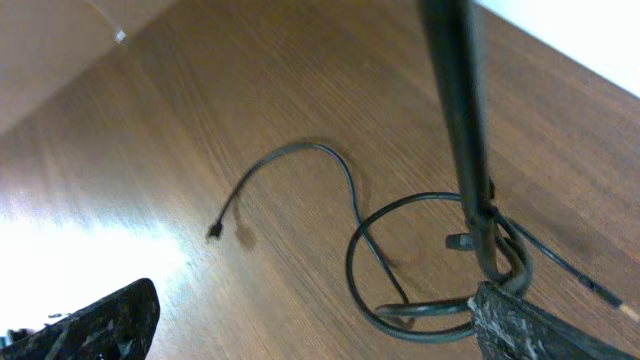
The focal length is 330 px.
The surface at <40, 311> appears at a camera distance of 43.1 cm.
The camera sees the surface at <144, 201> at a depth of 45.7 cm.
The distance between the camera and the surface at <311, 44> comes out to 49.0 cm.
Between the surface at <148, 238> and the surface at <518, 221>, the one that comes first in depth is the surface at <518, 221>.
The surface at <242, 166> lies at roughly 44.0 cm from the camera.
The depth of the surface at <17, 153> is 55.4 cm.
